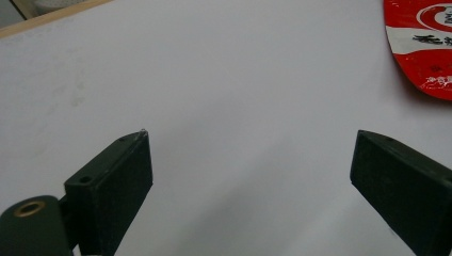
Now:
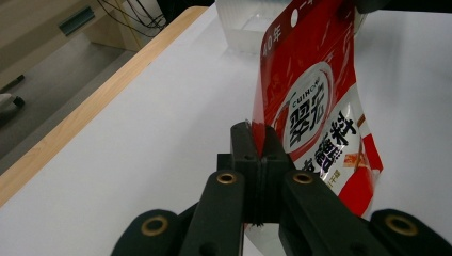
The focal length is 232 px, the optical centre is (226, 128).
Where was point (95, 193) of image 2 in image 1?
[188, 15]
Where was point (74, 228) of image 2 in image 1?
[162, 30]
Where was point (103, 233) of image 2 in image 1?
[189, 39]
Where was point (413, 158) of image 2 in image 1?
out of view
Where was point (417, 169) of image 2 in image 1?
out of view
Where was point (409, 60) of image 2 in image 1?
out of view
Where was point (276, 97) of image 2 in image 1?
moved
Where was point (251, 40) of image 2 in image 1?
out of view
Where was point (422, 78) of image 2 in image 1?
out of view
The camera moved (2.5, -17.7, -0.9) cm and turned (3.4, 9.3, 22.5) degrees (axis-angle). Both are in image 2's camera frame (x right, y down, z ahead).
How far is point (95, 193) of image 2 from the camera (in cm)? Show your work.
Match in image 1: (188, 15)
Lens distortion: small
Corrected for the turn = (188, 15) rotated by (-3.4, -9.3, -22.5) degrees = (111, 57)
Parallax in y = 57 - 193 = -136 px
Pixels from centre = 57 - 128 = -71 px
Depth = (focal length * move down - pixels from centre * move ahead) / parallax = (232 * (-17.7) - (-71) * (-0.9)) / (-136) = (-4106.4 - 63.9) / (-136) = -4170.3 / (-136) = 30.7 cm
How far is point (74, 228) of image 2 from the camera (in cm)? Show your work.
Match in image 1: (162, 30)
Lens distortion: small
Corrected for the turn = (162, 30) rotated by (-3.4, -9.3, -22.5) degrees = (89, 80)
Parallax in y = 80 - 228 = -148 px
Pixels from centre = 80 - 128 = -48 px
Depth = (focal length * move down - pixels from centre * move ahead) / parallax = (232 * (-17.7) - (-48) * (-0.9)) / (-148) = (-4106.4 - 43.2) / (-148) = -4149.6 / (-148) = 28.0 cm
